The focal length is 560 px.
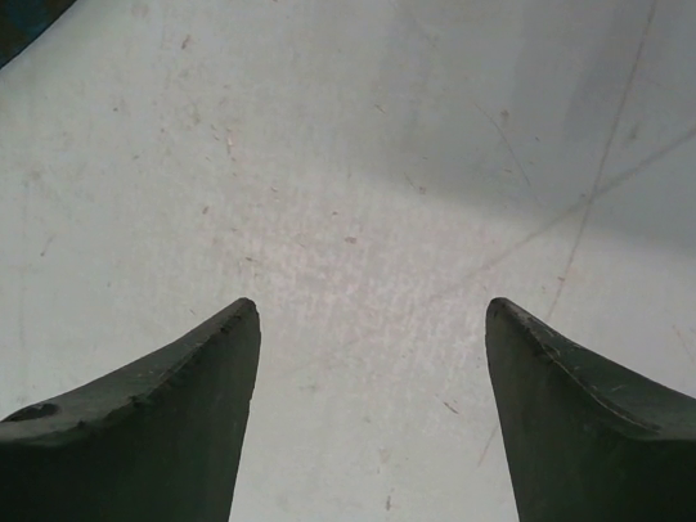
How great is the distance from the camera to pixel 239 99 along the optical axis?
0.202 m

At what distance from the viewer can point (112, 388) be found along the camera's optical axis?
3.59 inches

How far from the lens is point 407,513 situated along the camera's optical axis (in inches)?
9.40

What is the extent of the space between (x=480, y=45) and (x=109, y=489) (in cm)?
15.6

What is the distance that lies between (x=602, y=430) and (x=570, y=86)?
126 mm

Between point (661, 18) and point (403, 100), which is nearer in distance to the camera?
point (661, 18)

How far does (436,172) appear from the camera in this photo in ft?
0.615

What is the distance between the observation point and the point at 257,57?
0.195 metres

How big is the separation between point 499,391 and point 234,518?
7.56 inches

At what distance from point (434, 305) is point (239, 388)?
0.308 ft

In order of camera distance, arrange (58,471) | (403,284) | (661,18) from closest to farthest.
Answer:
(58,471), (661,18), (403,284)

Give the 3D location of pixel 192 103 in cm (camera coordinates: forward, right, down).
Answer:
(20.8, -5.8, -5.9)

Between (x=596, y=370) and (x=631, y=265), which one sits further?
(x=631, y=265)

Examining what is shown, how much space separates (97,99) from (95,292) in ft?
0.282

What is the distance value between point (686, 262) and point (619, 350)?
37mm

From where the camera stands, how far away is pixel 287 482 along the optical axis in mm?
255

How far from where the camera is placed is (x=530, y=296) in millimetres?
191

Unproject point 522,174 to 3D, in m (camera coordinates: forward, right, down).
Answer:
(0.179, 0.058, -0.029)

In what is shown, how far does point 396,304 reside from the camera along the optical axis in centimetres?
20.8

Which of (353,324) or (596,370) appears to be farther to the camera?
(353,324)

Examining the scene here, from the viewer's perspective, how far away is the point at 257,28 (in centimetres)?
19.1

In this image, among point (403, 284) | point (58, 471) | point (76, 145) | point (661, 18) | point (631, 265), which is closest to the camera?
point (58, 471)

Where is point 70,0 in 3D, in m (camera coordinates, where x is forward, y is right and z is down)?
(0.205, -0.102, -0.096)
